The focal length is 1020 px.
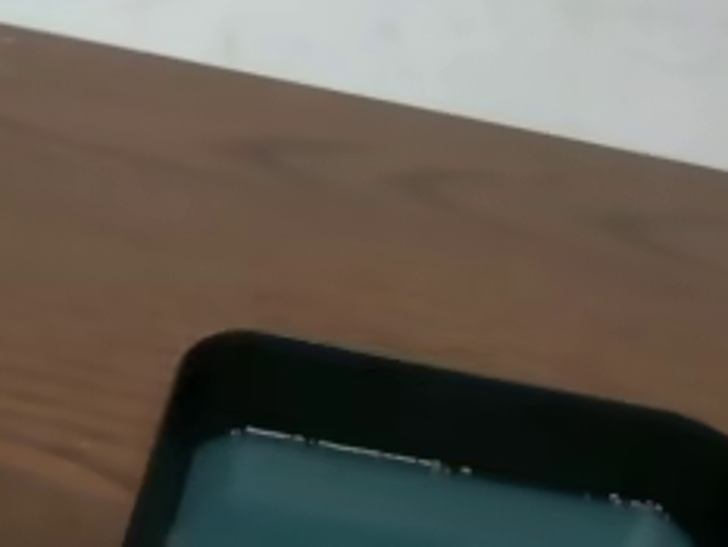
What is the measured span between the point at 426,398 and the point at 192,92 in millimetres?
298

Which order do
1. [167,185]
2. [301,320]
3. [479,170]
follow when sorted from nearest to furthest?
[301,320]
[167,185]
[479,170]

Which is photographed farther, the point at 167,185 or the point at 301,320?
the point at 167,185

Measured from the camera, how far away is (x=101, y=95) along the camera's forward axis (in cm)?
54.2

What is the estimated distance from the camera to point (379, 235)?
0.480 m

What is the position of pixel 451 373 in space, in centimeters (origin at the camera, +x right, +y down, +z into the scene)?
(2.9, 3.3, 33.5)

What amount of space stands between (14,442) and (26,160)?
18.7 centimetres

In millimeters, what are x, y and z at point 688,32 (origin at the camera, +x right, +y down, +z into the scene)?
(187, -139, 582)

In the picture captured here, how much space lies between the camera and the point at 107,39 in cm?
59.4

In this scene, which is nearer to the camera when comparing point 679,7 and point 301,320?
point 301,320

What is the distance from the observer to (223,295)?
0.416 m

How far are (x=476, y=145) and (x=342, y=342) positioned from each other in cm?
21.9

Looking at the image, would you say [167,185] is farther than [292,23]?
No

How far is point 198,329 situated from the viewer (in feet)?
1.289

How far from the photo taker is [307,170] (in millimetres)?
519

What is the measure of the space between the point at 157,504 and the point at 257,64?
14.03 inches

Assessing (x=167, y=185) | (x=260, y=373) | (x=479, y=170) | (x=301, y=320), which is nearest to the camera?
(x=260, y=373)

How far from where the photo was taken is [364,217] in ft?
1.612

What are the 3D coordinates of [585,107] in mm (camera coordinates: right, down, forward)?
(133, -100, 610)

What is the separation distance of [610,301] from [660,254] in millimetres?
66

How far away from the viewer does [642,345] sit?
44.9cm

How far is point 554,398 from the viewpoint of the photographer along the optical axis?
33.6 centimetres

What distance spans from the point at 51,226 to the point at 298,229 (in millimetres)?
110
